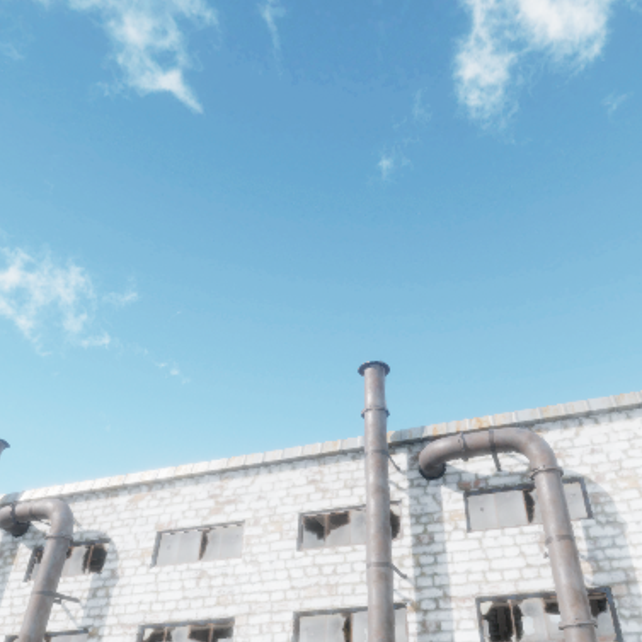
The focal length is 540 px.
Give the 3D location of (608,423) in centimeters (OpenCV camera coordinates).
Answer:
(717, 260, 1271)

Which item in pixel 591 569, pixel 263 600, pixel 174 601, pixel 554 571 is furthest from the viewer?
pixel 174 601

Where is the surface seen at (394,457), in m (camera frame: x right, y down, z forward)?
(2.03, 3.81, 14.37)

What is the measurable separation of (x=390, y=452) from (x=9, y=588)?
12.4 m

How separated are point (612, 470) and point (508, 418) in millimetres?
2746

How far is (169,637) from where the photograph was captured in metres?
32.5

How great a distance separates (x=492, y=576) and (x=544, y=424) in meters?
4.05

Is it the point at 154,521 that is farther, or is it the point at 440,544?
the point at 154,521

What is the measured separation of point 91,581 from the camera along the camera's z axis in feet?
51.1

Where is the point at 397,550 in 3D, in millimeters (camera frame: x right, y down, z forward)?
(1919, 5764, 12748)

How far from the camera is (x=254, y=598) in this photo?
13392 mm

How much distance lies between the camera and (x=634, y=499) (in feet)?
37.4

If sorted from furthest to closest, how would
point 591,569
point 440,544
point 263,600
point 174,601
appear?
point 174,601 → point 263,600 → point 440,544 → point 591,569

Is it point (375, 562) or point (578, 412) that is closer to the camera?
point (375, 562)

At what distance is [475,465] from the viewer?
13335mm

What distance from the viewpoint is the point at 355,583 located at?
41.5 feet

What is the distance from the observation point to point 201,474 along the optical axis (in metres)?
16.3

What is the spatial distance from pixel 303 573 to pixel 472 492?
15.6 feet

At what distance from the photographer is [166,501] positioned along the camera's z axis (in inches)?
643

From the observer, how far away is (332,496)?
1434cm

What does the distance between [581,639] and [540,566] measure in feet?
7.15

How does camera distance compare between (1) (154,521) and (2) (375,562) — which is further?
(1) (154,521)

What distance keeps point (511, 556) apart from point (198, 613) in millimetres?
8198
